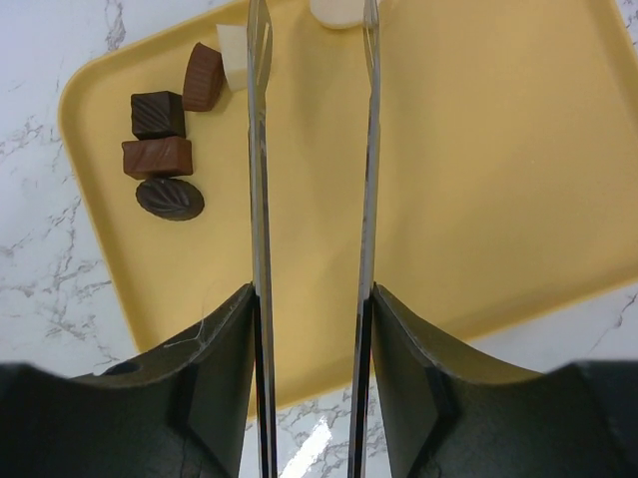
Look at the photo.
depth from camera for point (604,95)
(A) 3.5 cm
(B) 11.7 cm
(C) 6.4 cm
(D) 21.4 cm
D
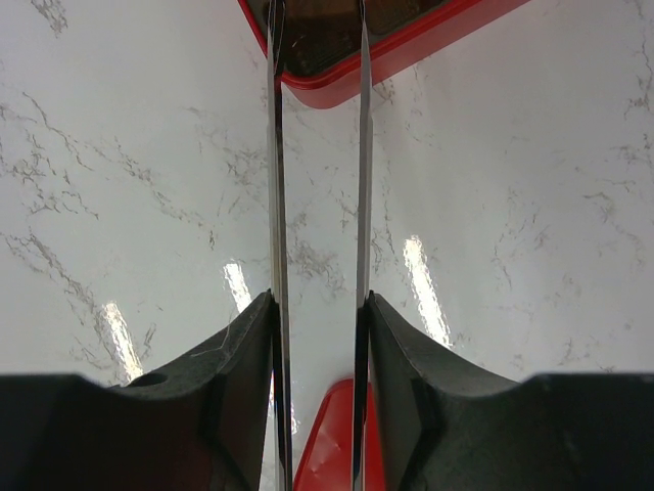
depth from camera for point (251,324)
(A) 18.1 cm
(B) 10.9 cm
B
